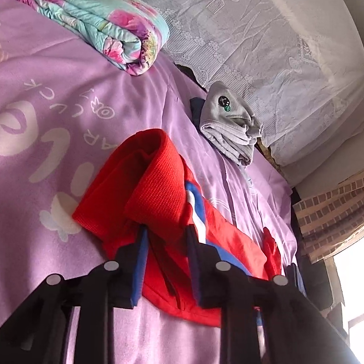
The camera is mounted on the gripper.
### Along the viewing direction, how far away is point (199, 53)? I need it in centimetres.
67.8

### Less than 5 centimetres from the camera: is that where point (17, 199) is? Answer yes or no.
no

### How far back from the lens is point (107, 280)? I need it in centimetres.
6.7

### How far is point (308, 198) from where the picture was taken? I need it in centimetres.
89.0

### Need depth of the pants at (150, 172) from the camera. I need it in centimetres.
12.2

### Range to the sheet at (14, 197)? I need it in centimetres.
8.9

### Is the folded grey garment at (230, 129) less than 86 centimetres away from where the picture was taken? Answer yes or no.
yes

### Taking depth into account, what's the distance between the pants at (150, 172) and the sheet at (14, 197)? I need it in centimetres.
9.7

